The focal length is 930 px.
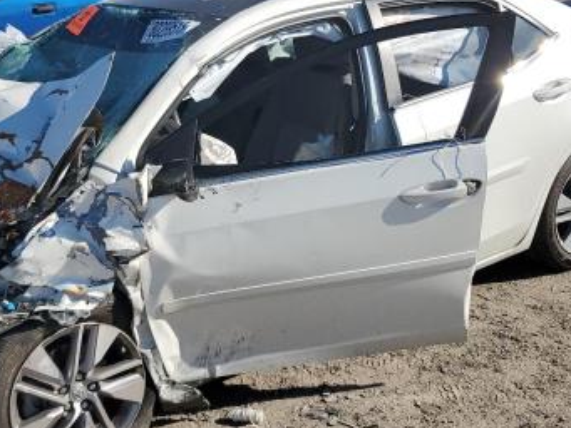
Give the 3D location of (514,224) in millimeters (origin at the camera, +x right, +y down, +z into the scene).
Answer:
(1145, 53, 4687)

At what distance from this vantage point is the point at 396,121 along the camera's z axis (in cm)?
393

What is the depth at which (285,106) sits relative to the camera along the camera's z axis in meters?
3.90

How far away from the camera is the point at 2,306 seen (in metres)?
3.12

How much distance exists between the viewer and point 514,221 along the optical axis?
4675 millimetres

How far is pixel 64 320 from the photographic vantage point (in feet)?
10.5

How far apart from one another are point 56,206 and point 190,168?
1.65ft

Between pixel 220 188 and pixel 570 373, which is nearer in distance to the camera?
pixel 220 188

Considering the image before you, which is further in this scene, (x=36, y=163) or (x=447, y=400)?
(x=447, y=400)

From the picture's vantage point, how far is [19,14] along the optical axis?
901 cm

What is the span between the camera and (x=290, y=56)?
4.08 meters

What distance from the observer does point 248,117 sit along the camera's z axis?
3.79m

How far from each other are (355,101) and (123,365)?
146cm

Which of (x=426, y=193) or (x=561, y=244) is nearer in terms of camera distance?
(x=426, y=193)

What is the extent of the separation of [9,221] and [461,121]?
1.84 m

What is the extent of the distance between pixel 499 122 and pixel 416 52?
1.84ft

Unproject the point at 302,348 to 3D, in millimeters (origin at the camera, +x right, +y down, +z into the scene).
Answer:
(65, 532, 3677)

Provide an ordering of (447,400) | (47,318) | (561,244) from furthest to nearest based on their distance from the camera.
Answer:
(561,244) → (447,400) → (47,318)

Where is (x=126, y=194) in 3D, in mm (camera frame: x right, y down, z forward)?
(-569, -69, 3296)

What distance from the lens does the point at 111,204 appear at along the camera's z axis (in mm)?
3283

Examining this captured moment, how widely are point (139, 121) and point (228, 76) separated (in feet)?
1.79

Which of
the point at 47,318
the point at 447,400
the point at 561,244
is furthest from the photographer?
the point at 561,244

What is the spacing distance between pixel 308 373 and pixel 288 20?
1585mm
